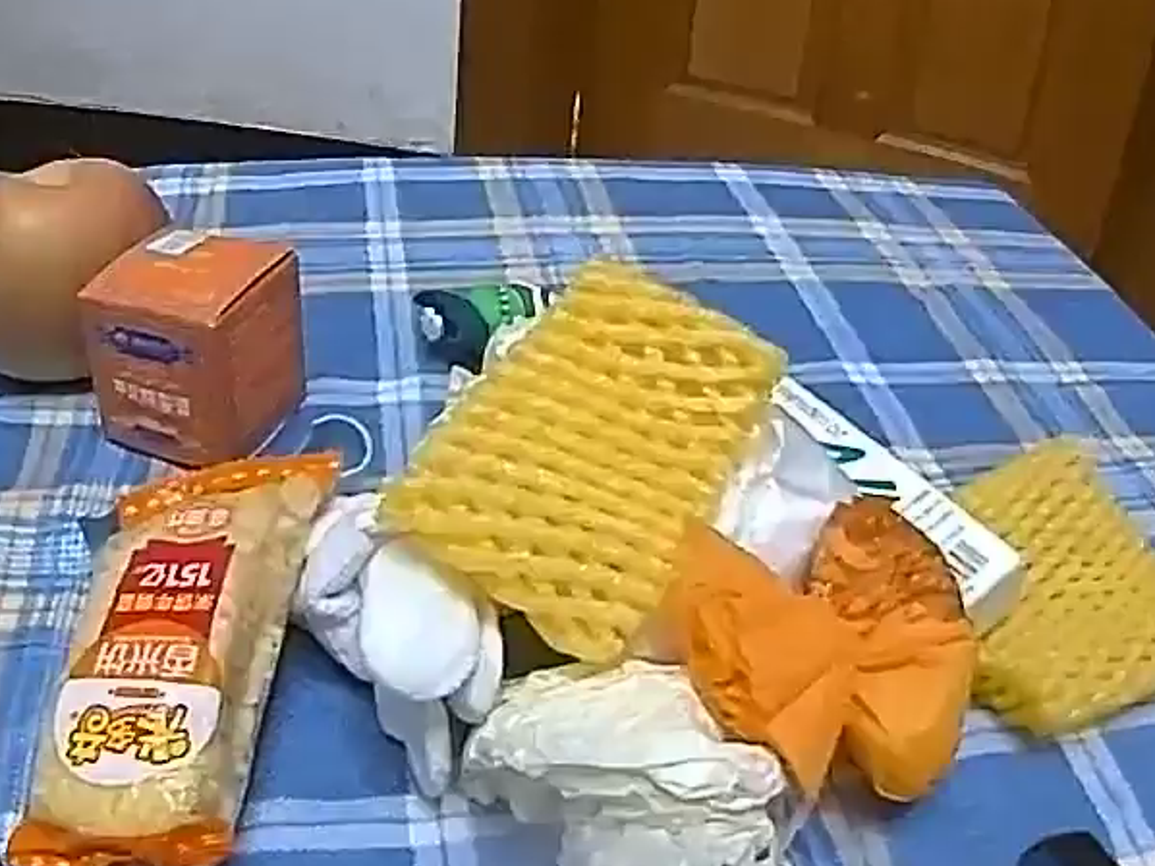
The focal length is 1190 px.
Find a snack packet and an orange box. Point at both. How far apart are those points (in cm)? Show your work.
Snack packet: at (141, 766), depth ~ 20.5 cm
Orange box: at (196, 312), depth ~ 28.3 cm
Gap in the image plane ~ 9.5 cm
Depth gap = 28.3 - 20.5 = 7.8 cm
Distance = sqrt(gap in the image plane**2 + depth gap**2) = sqrt(9.5**2 + 7.8**2) = 12.3 cm
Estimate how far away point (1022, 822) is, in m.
0.23
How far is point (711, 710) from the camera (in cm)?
21.1
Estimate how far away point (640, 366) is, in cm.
24.6
